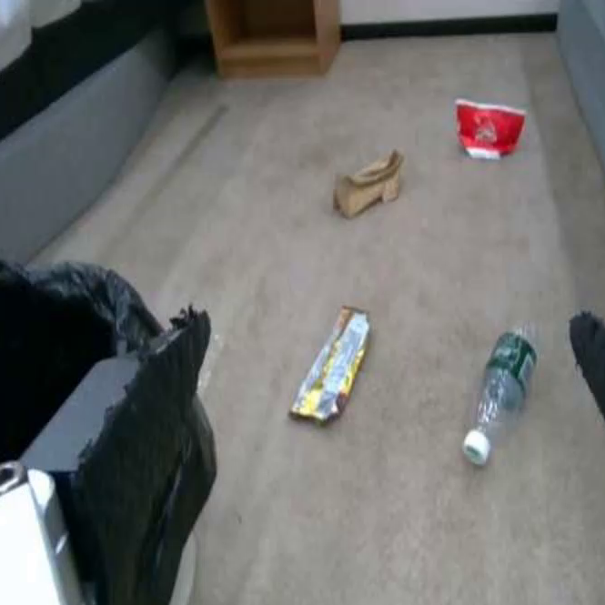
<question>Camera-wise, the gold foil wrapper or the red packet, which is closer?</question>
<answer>the gold foil wrapper</answer>
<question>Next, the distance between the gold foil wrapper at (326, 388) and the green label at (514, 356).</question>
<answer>26.9 centimetres</answer>
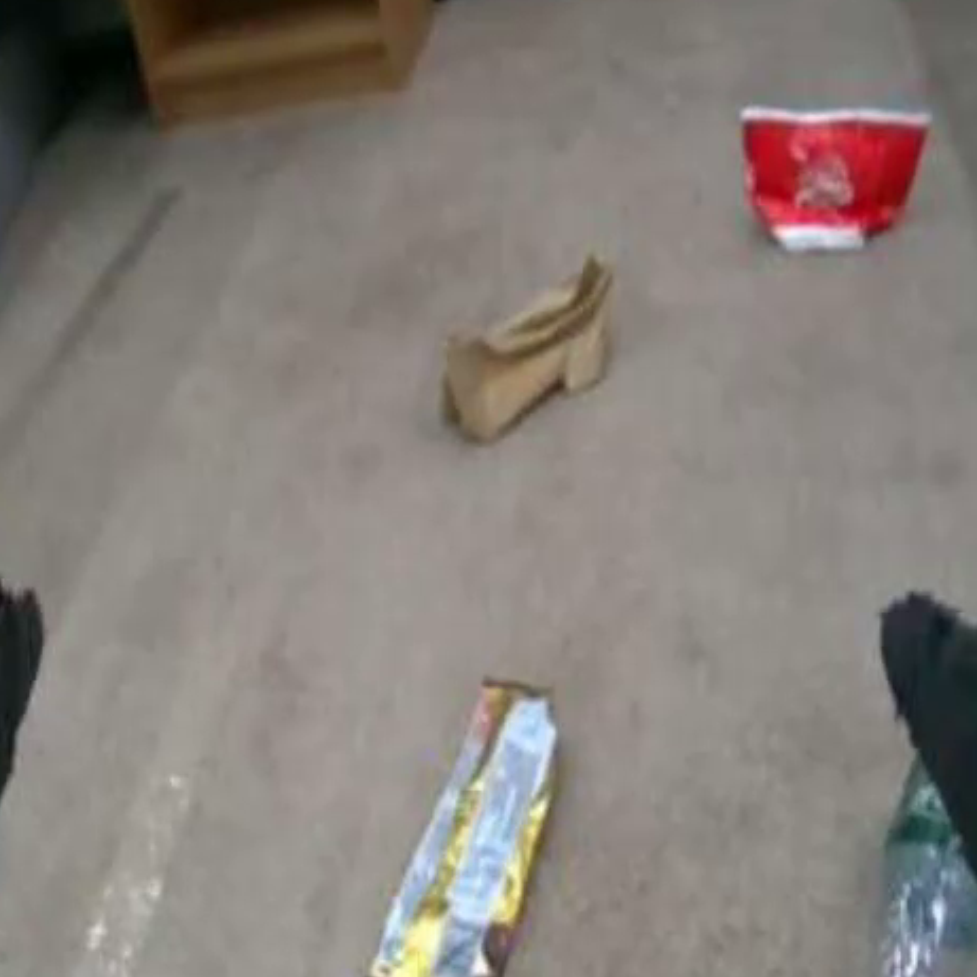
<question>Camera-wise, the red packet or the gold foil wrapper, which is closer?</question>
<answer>the gold foil wrapper</answer>
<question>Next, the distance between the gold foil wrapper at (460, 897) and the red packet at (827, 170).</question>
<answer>68.3 centimetres</answer>
